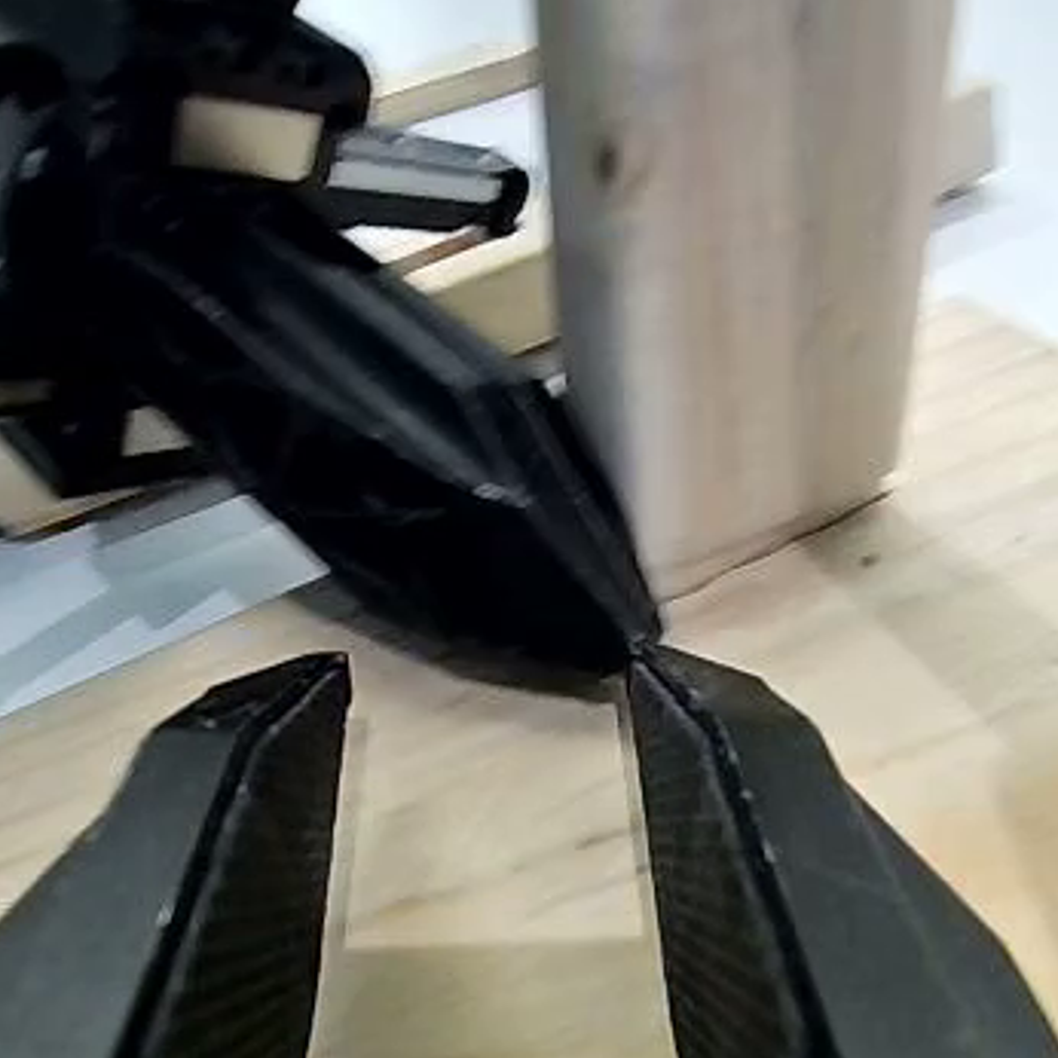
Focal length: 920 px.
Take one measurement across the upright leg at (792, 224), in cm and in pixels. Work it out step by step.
True size: about 4.5 cm
Edges: (554, 224), (931, 224)
Size in the image = 931 - 554 = 377 px
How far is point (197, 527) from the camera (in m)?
0.184
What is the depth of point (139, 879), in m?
0.062
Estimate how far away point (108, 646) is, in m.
0.166
